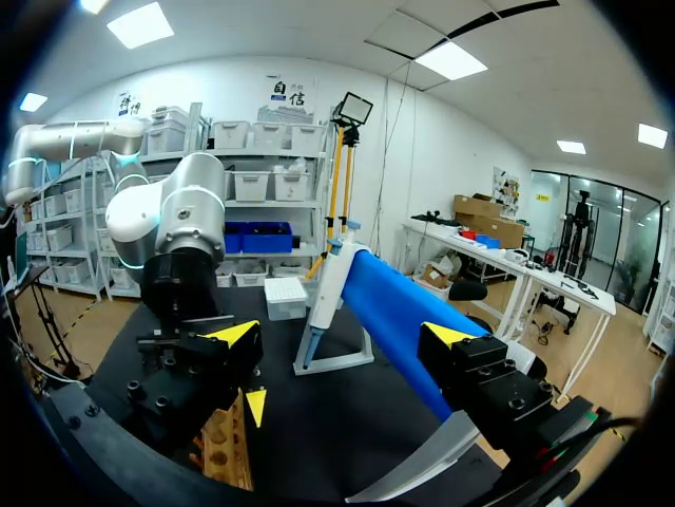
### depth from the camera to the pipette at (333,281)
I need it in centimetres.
27

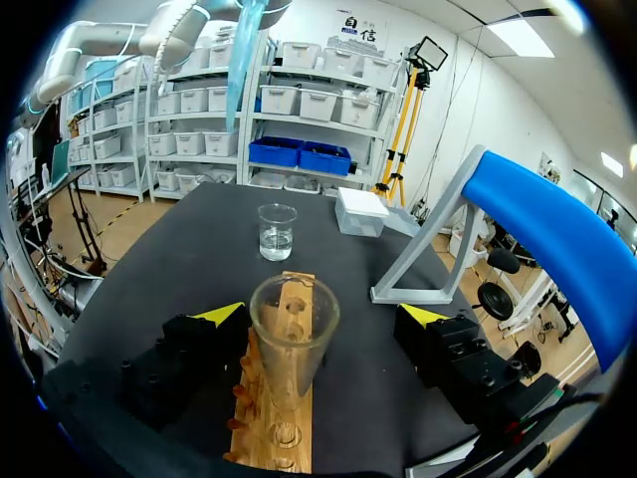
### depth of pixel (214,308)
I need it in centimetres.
25

